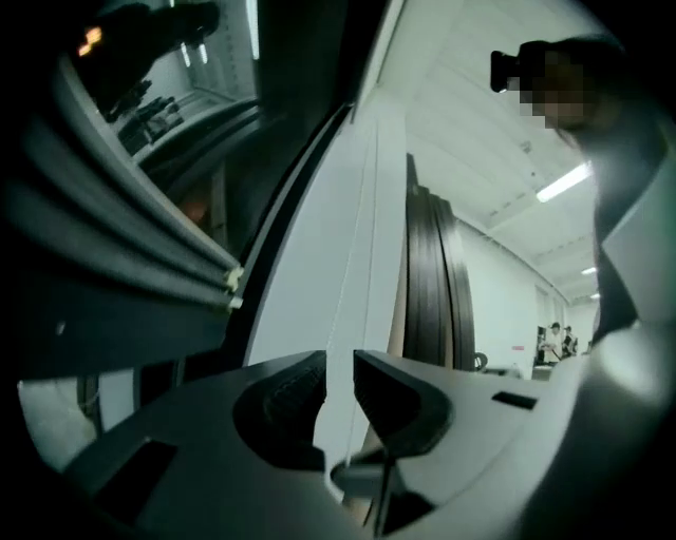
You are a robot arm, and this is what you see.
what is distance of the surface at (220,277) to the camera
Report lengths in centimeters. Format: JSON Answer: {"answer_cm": 18}
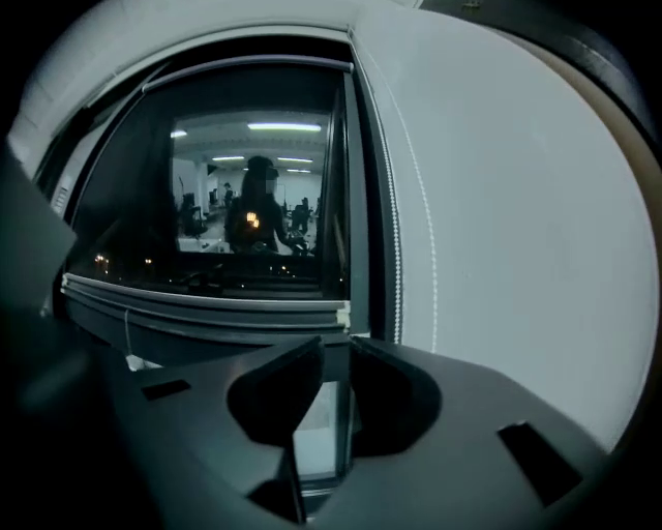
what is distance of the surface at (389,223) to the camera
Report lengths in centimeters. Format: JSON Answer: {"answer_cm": 22}
